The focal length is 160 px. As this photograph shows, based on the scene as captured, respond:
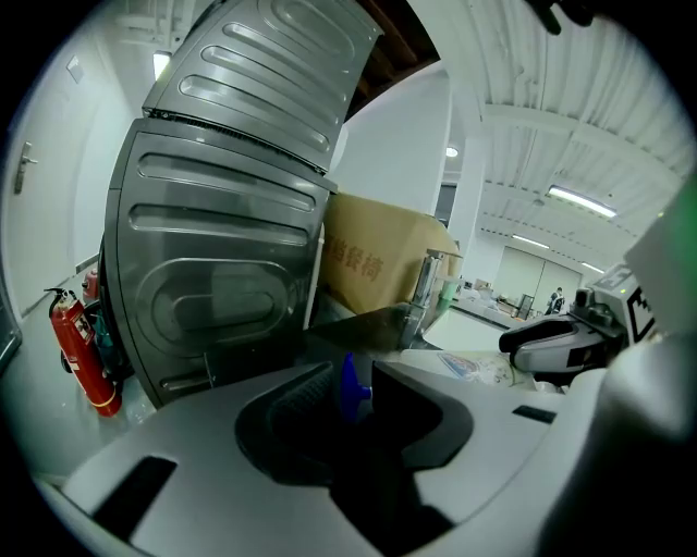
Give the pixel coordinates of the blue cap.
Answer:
(349,383)

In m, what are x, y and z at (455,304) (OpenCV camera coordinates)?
(0.452, 0.105, 0.638)

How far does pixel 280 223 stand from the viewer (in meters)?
0.378

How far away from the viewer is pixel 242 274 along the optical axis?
34.5cm

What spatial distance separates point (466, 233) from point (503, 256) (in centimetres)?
477.2

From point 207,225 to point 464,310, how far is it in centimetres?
84.0

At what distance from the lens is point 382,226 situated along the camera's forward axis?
55.4 cm

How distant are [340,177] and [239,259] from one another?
56.86 inches

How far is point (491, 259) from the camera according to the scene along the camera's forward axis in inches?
175.35

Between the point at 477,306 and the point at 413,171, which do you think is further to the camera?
the point at 413,171

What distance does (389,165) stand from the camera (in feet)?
3.669

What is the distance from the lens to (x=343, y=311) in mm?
705

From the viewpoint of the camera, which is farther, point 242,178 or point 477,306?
point 477,306

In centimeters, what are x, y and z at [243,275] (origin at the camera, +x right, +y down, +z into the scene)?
(-25.5, -1.0, 34.9)

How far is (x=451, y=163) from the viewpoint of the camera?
12.365 ft

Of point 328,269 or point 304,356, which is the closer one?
point 304,356

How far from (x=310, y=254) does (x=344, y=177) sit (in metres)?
1.265

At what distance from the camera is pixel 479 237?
4.631 m
